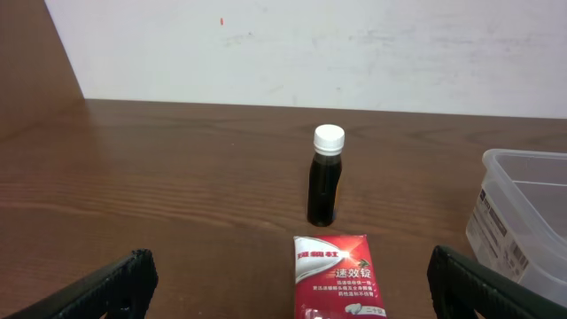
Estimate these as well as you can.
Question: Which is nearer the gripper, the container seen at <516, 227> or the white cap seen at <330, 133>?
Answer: the white cap

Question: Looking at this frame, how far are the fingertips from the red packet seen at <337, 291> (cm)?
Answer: 15.2 centimetres

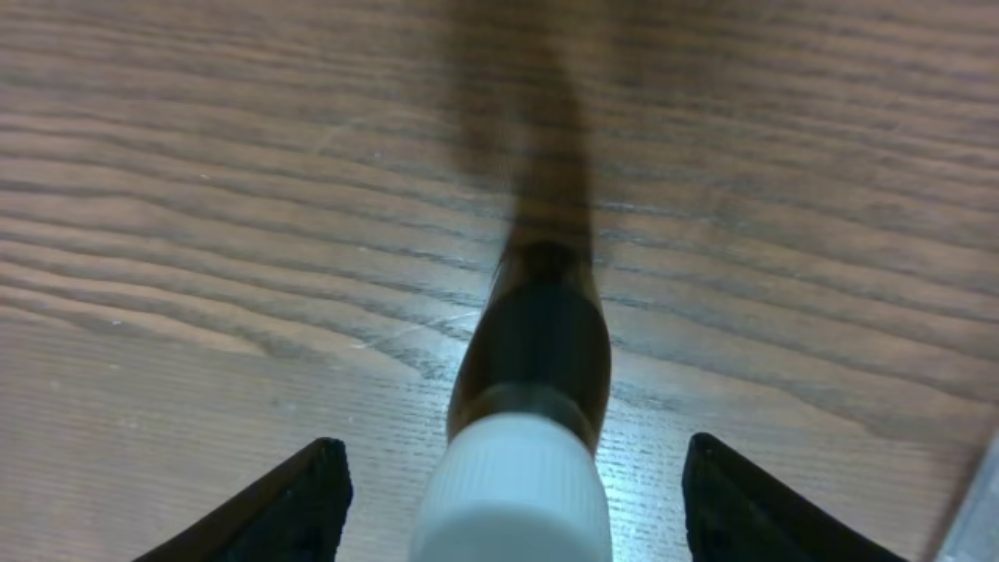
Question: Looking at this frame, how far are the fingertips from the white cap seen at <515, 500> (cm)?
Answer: 2.9 centimetres

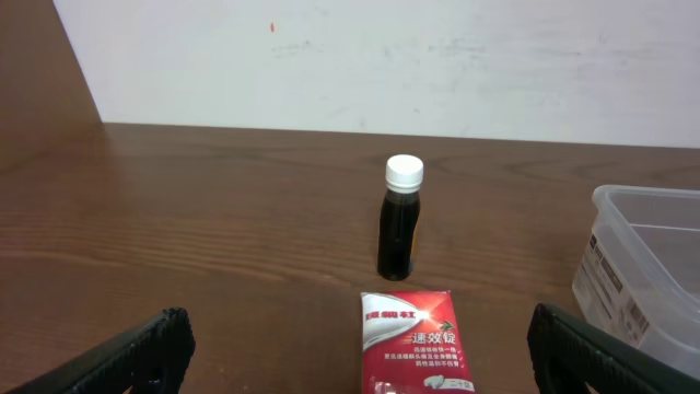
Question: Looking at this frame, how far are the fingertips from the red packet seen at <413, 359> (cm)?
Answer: 15.2 centimetres

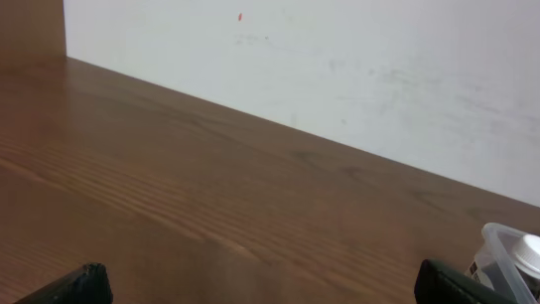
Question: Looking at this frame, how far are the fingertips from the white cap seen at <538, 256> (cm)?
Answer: 26.7 centimetres

